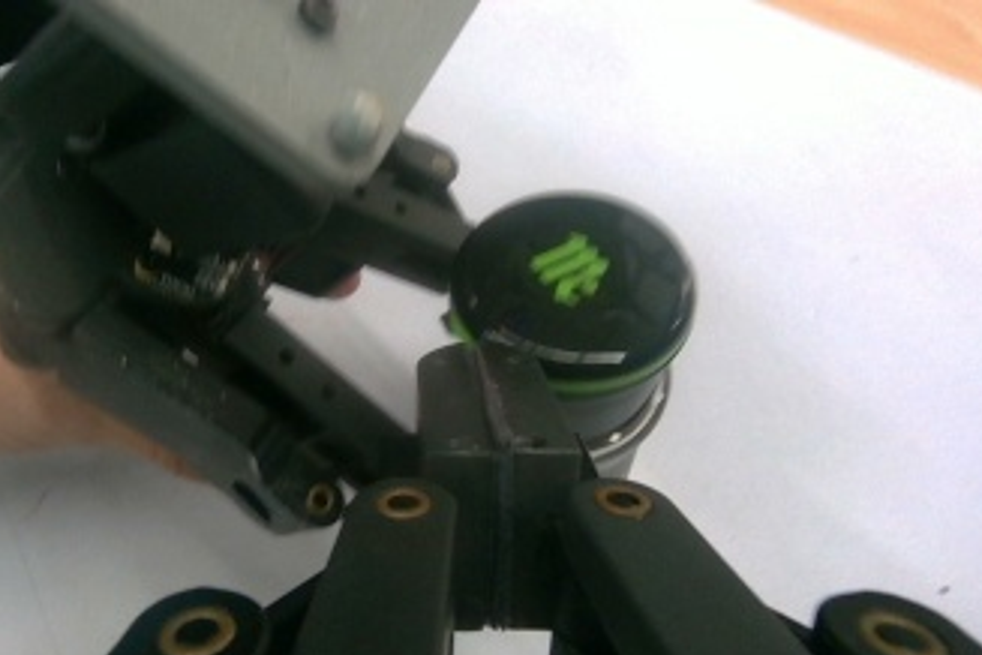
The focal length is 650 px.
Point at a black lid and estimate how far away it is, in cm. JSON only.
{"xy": [572, 289], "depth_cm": 10.5}
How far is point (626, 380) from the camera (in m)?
0.099
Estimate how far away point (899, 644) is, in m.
0.065
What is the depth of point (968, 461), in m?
0.185
